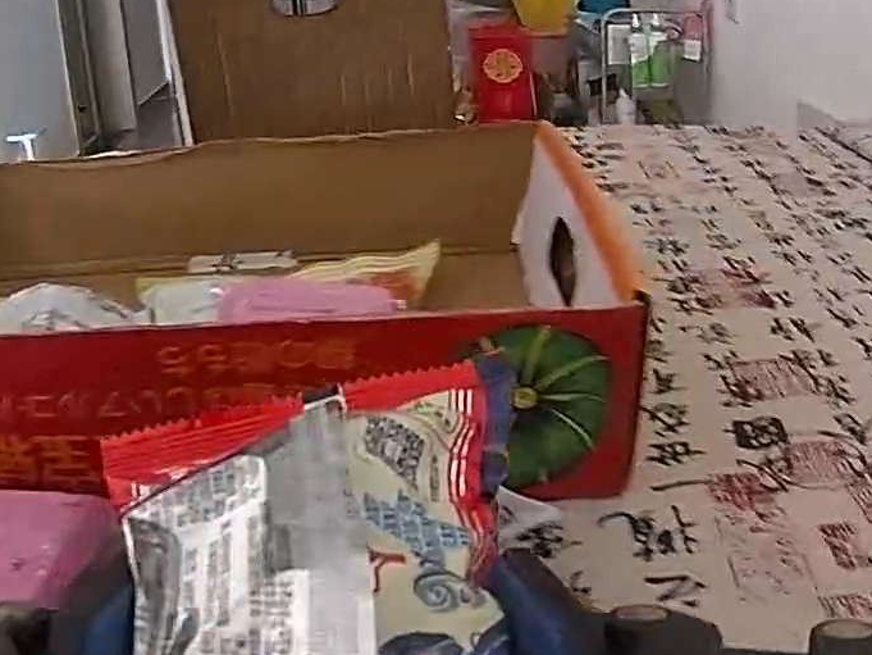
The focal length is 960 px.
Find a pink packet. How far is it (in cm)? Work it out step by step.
Position in the image: (250, 294)
Edges: (218, 302), (390, 293)
Span in the image = sqrt((390 - 218)**2 + (302 - 293)**2) = 172 px
True span ~ 6.3 cm
Distance = focal length * true span / span in the image = 960 * 6.3 / 172 = 35.2 cm
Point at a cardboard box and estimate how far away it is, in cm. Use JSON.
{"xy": [65, 224], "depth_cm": 50.5}
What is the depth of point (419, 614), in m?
0.118
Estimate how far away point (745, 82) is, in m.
1.732
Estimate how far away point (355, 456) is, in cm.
13.9
